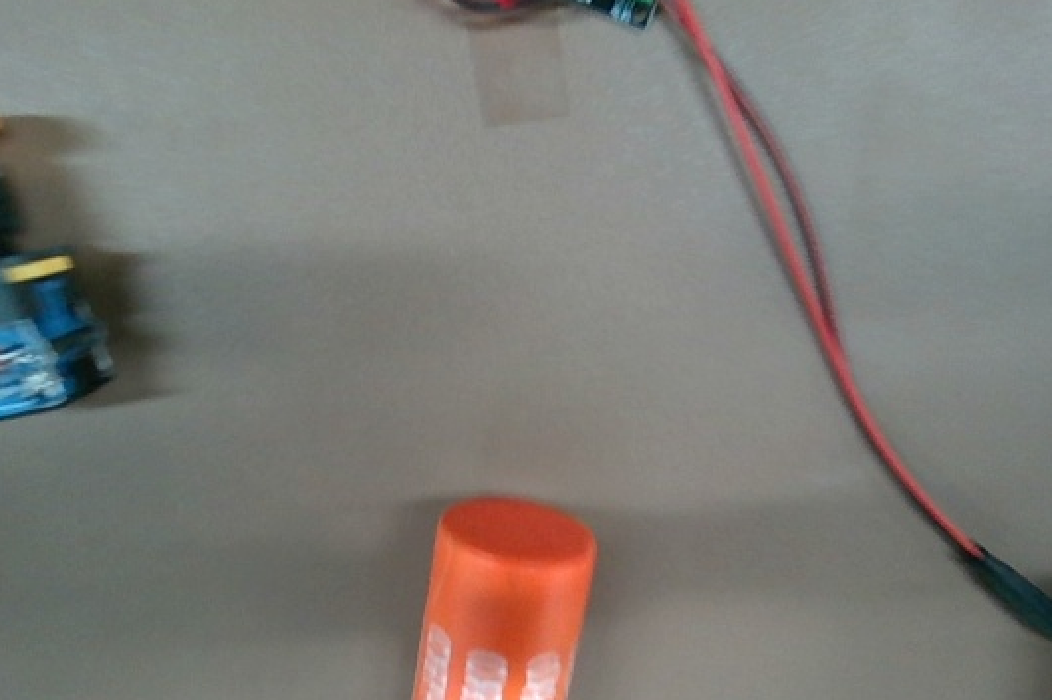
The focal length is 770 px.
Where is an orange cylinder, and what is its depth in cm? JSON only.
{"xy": [513, 562], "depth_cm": 20.5}
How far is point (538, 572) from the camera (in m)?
0.205
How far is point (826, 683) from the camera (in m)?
0.264
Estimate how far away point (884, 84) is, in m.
0.207
